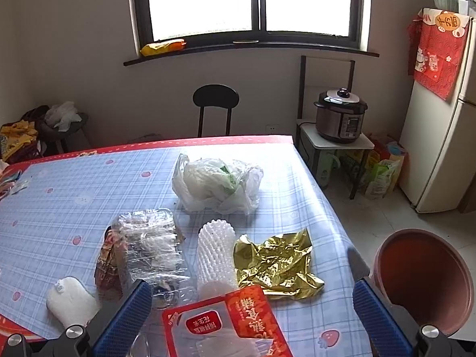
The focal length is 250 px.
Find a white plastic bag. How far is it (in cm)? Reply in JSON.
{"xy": [216, 185], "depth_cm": 46.7}
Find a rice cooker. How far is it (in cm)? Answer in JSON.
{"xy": [339, 108], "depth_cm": 114.9}
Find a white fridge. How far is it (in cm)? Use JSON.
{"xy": [445, 136], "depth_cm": 108.2}
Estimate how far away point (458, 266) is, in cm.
40.6
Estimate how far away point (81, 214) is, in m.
0.515
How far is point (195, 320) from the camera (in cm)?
29.6
